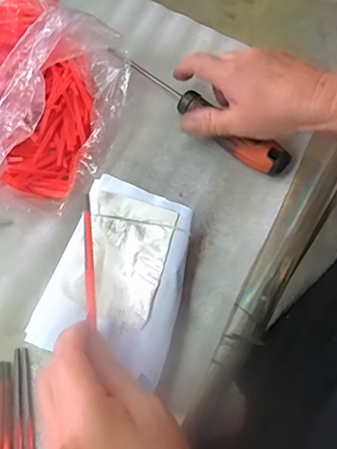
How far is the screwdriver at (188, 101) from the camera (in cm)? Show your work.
Edge pixels: (130, 65), (288, 166)
True span across the view ≈ 17.1 cm
Span in pixels = √((288 − 130)² + (166 − 65)²) = 188 px
Focal length ≈ 450 px
Depth = focal length × true span / span in pixels = 450 × 17.1 / 188 = 40.9 cm
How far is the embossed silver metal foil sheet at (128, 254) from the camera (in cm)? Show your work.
Edge pixels: (137, 198), (99, 324)
True span across the view ≈ 9.3 cm
Span in pixels = √((137 − 99)² + (324 − 198)²) = 132 px
Depth = focal length × true span / span in pixels = 450 × 9.3 / 132 = 31.7 cm
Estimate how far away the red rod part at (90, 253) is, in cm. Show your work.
Edge pixels: (86, 195), (91, 328)
True span across the view ≈ 7.9 cm
Span in pixels = √((91 − 86)² + (328 − 195)²) = 133 px
Depth = focal length × true span / span in pixels = 450 × 7.9 / 133 = 26.7 cm
